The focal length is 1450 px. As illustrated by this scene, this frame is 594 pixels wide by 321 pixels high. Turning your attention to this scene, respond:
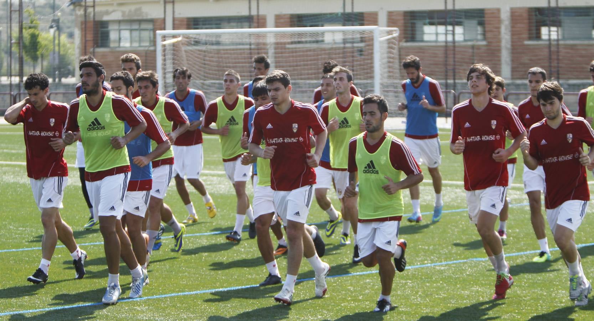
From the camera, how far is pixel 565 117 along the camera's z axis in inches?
518

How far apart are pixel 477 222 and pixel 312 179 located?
5.25ft

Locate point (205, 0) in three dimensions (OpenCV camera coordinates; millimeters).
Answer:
(-4599, -8090, 73000)

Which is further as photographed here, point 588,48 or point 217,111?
point 588,48

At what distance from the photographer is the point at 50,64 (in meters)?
75.1

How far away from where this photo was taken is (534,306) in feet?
41.8

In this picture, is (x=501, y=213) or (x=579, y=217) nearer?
(x=579, y=217)

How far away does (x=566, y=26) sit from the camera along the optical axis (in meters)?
62.6

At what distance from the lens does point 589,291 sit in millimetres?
12930

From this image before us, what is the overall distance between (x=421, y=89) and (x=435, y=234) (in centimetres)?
312

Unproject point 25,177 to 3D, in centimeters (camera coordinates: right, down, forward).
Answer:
(-569, 35, 3030)

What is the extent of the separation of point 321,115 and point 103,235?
5143 millimetres

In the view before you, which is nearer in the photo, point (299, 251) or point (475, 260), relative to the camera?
point (299, 251)

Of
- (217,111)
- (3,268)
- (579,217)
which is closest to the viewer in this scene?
(579,217)

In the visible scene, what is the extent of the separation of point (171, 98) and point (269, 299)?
7.71 m

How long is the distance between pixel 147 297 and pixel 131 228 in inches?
36.1

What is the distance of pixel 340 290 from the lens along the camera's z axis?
14141mm

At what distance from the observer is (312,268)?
635 inches

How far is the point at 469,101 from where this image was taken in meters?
14.0

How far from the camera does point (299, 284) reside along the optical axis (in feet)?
48.0

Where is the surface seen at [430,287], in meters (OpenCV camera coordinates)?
(1.31, 1.25, 14.20)

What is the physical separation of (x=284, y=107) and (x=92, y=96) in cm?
178

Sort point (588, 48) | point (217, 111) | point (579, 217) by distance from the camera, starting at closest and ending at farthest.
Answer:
point (579, 217) < point (217, 111) < point (588, 48)
